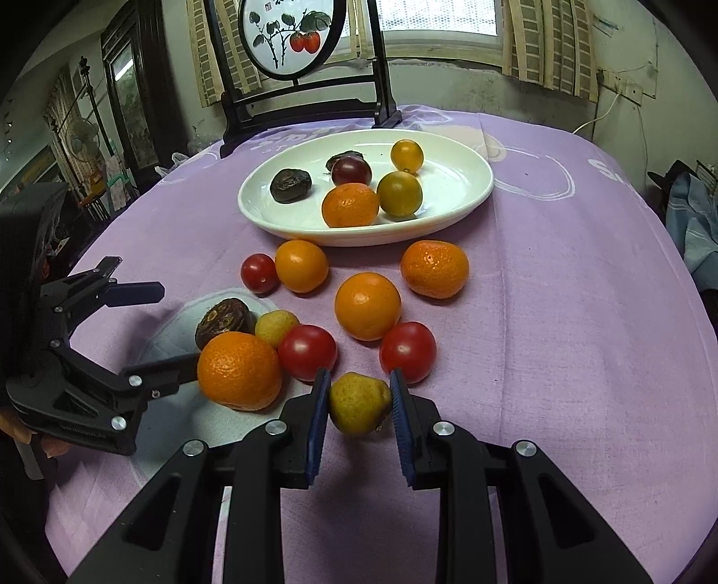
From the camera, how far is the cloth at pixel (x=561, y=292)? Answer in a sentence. The cloth at pixel (x=561, y=292) sits about 0.157 m away.
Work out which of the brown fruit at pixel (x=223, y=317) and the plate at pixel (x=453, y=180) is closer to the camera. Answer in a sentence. The brown fruit is closest.
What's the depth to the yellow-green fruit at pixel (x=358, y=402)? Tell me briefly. Around 0.101 m.
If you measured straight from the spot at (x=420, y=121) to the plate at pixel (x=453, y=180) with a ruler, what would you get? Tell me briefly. About 0.259 m, straight-line.
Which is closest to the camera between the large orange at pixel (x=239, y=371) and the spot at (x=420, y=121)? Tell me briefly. Looks like the large orange at pixel (x=239, y=371).
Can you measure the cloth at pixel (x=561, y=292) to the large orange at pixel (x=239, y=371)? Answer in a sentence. I get 0.206 m.
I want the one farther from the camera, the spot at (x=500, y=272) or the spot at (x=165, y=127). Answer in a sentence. My answer is the spot at (x=165, y=127).
